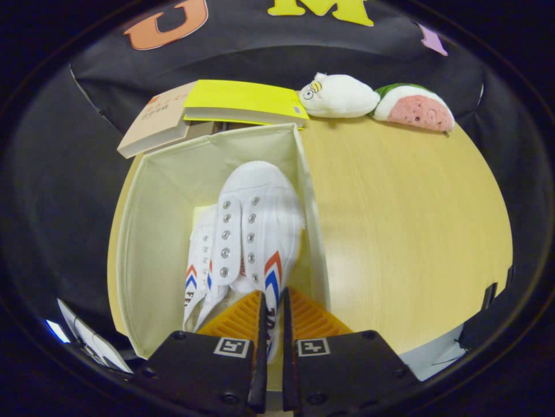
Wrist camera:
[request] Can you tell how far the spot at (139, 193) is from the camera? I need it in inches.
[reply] 6.7
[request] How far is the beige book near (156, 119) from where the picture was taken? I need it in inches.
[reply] 11.9
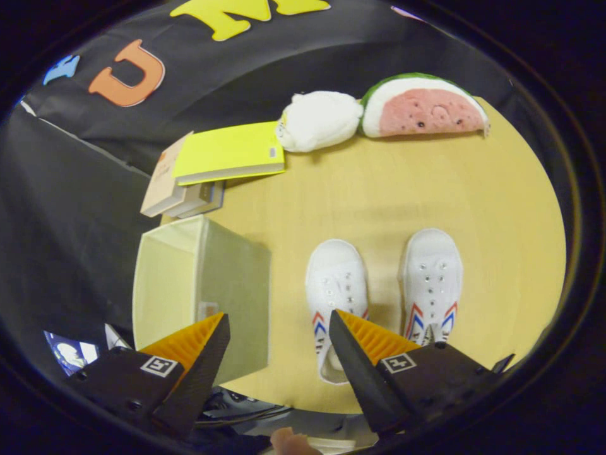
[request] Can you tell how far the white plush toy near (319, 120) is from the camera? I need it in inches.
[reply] 12.7
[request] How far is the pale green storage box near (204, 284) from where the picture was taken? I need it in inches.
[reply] 8.6
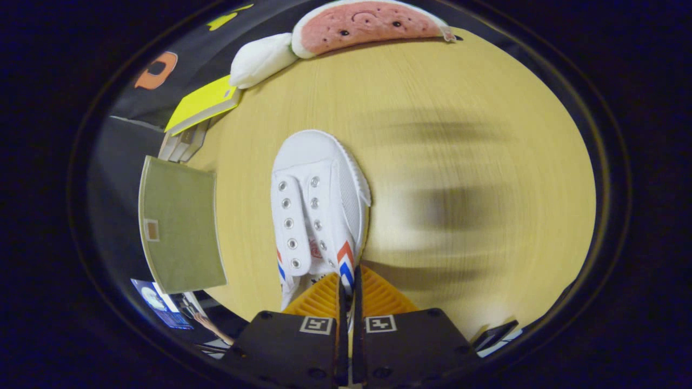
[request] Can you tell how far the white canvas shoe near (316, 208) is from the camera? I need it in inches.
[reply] 5.5
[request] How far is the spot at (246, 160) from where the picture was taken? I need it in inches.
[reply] 9.3
